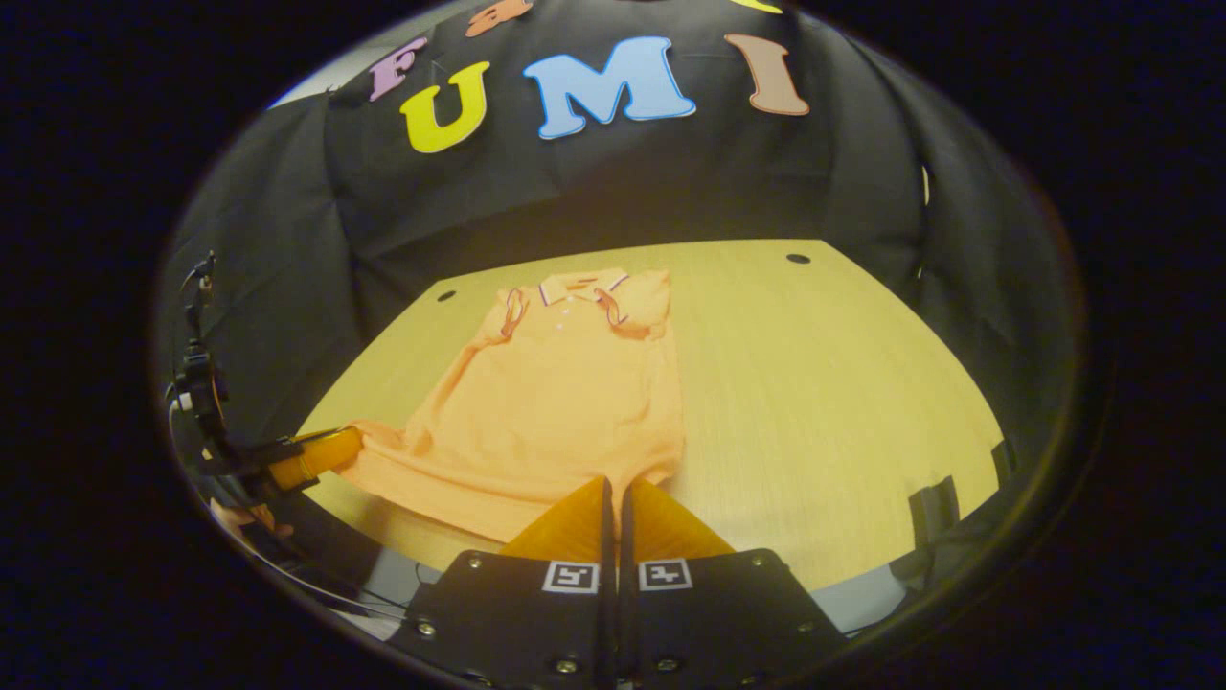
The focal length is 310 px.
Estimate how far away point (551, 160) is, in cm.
55.4
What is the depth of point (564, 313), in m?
0.491
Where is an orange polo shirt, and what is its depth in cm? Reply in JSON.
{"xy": [547, 413], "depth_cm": 32.8}
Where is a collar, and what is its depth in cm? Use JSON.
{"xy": [568, 284], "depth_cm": 56.5}
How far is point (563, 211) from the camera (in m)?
0.648
